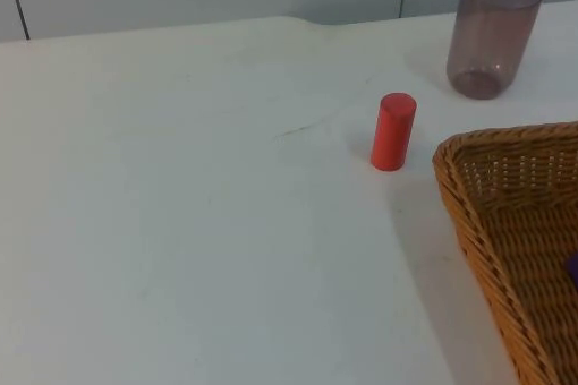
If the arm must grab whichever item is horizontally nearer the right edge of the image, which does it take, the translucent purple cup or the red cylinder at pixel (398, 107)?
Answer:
The translucent purple cup
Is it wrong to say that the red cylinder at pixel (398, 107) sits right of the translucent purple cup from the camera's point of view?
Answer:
Yes
